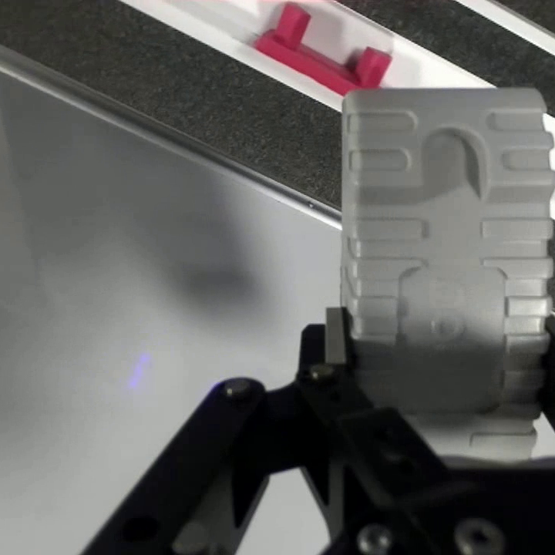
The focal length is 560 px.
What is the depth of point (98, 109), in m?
0.46
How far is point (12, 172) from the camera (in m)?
0.45
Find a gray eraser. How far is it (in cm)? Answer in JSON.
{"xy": [451, 232], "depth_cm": 14.5}
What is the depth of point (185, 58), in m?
1.55
